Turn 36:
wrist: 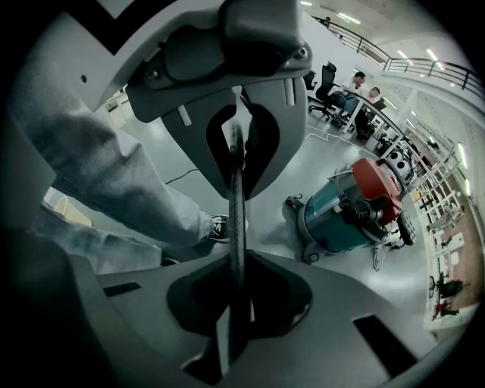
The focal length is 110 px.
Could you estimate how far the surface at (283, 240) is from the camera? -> 49.4 cm.
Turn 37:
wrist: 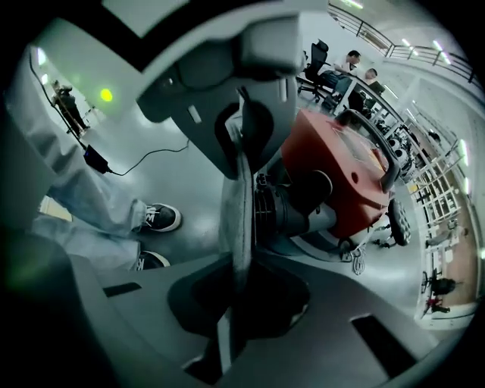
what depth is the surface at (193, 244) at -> 41.0 cm.
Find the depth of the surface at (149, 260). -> 31.6 cm.
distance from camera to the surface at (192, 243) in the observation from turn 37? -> 41.0 cm.
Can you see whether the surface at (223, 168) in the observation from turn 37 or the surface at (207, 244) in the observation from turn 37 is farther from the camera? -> The surface at (207, 244) in the observation from turn 37.
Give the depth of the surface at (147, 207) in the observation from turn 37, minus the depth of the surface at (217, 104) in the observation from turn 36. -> 32.2 cm.
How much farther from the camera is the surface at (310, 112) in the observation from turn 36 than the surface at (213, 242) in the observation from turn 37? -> 137.3 cm.
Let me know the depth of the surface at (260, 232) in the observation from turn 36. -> 49.9 cm.
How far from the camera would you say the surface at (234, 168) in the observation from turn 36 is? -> 11.0 cm.
